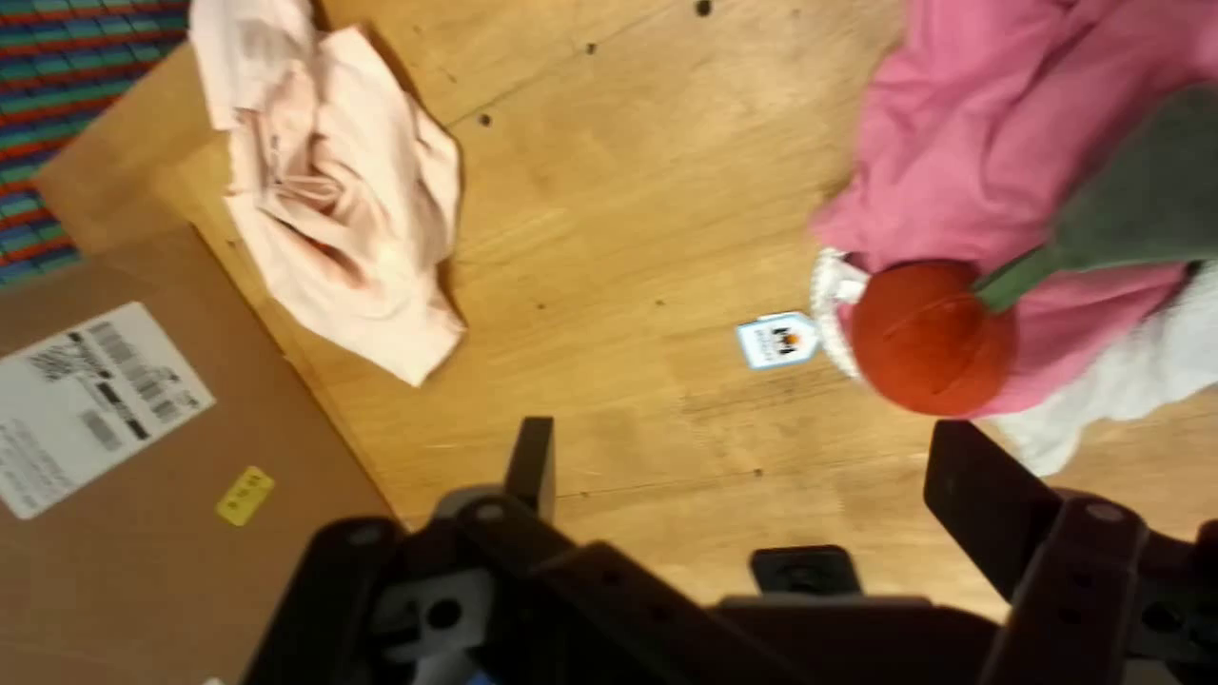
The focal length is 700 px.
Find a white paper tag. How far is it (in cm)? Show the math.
Position in the image: (776, 340)
Edges: (740, 346), (817, 334)
Size in pixels = sqrt((817 - 740)^2 + (346 - 334)^2) = 78 px
True size: about 5.0 cm
Depth = focal length * true size / size in pixels = 700 * 5.0 / 78 = 44.9 cm
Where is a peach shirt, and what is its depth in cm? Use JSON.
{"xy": [352, 201], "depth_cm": 47.0}
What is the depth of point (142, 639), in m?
0.50
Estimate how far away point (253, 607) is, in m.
0.57
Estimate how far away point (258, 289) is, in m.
0.63
